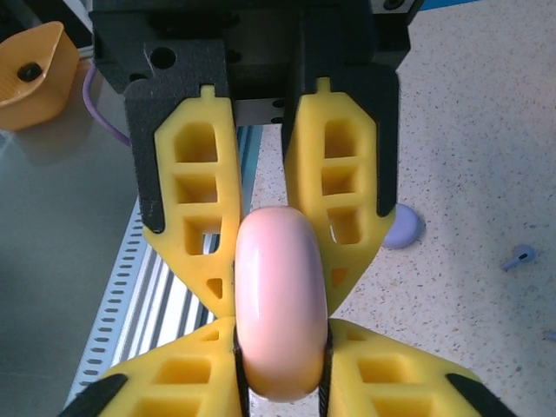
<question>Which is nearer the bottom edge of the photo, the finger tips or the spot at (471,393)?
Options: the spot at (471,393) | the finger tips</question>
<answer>the spot at (471,393)</answer>
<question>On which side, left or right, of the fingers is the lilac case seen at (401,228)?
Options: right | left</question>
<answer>right</answer>
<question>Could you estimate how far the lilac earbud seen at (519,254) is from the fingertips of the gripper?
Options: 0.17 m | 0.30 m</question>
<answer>0.30 m</answer>
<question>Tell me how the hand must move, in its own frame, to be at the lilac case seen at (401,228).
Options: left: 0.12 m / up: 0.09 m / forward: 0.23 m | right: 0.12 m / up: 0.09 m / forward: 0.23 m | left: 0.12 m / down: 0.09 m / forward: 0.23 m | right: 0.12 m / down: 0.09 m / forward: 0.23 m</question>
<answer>right: 0.12 m / down: 0.09 m / forward: 0.23 m</answer>
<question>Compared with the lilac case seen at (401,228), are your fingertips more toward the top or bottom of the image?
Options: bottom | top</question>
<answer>bottom</answer>
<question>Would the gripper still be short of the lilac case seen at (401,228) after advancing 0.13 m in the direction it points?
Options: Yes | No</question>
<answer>Yes</answer>
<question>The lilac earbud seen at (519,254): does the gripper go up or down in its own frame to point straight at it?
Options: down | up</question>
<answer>down</answer>
